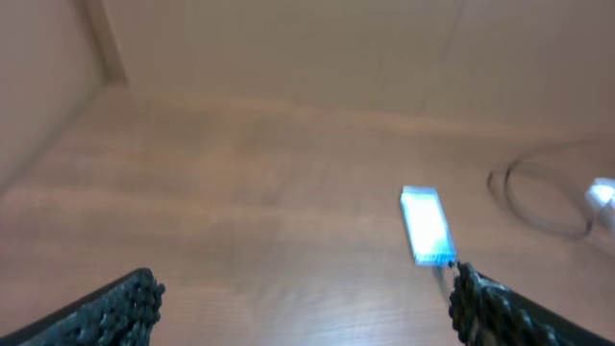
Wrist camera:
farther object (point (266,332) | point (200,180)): Point (200,180).
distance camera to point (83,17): 29.3 in.
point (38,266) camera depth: 19.1 in.
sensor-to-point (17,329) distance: 16.7 in.
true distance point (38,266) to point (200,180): 11.3 in.
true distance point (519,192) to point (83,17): 43.5 in.
